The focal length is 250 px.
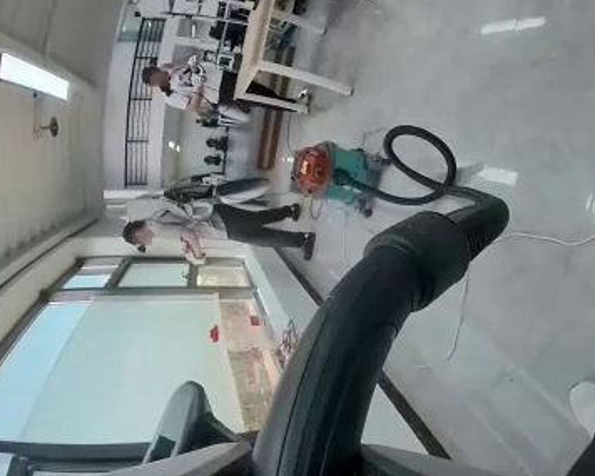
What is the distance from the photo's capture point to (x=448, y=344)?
864 millimetres

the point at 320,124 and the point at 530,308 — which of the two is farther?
the point at 320,124

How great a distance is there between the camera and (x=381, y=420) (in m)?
0.876

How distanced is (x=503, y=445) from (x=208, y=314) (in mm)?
2159

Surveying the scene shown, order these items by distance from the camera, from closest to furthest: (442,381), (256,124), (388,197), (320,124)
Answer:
(442,381) → (388,197) → (320,124) → (256,124)

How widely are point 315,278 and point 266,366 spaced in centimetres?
88.1

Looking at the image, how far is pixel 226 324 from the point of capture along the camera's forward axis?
1523mm

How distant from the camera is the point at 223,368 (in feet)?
4.705

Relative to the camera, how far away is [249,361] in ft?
4.957

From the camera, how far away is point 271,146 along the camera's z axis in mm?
3676

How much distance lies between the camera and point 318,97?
2.407 metres

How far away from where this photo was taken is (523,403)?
20.70 inches

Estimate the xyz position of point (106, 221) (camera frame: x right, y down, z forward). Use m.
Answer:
(-2.839, -0.417, 3.390)

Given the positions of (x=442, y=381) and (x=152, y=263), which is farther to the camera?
(x=152, y=263)

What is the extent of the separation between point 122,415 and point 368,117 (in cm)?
222.8

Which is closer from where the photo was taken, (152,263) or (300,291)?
(300,291)

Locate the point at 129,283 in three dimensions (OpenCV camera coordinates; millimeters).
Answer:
(-1739, 371, 2325)

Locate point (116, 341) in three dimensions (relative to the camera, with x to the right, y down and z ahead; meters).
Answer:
(-1.320, 0.657, 1.474)

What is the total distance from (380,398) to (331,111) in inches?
83.89

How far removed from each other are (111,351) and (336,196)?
177.0 centimetres

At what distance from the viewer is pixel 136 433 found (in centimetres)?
83.8

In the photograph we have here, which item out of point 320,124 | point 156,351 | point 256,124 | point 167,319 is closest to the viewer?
point 156,351

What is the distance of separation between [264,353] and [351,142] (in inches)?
62.20
